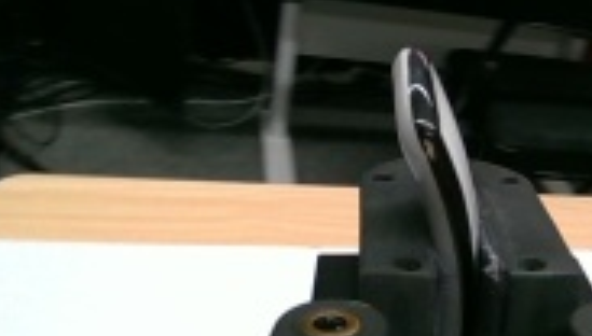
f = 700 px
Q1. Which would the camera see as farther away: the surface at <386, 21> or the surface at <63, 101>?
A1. surface at <63, 101>

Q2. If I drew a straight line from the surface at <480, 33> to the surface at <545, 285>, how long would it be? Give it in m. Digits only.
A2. 1.73

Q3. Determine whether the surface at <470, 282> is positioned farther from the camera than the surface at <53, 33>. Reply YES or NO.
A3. NO.

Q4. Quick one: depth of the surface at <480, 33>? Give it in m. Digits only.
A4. 1.72

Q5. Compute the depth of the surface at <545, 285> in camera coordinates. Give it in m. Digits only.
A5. 0.08

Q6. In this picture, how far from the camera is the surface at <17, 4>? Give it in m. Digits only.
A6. 1.89

